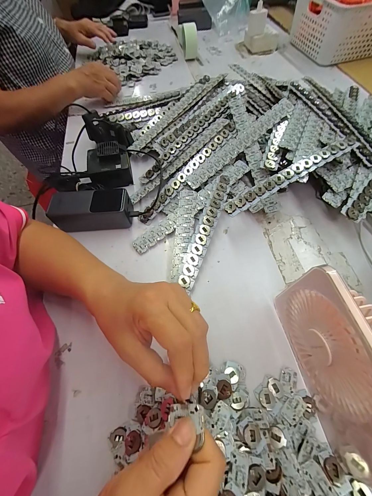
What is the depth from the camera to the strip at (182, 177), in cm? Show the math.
Opposite edges: (231, 121), (139, 218)
Physical size across the line of sight ≈ 25.3 cm
Apparent size = √((231 - 139)² + (218 - 121)²) = 134 px
Focal length ≈ 210 px
Distance = focal length × physical size / apparent size = 210 × 25.3 / 134 = 39.6 cm
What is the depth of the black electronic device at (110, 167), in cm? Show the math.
Opposite edges: (86, 165), (130, 165)
Physical size across the line of sight ≈ 8.7 cm
Apparent size = 130 - 86 = 44 px
Distance = focal length × physical size / apparent size = 210 × 8.7 / 44 = 41.5 cm
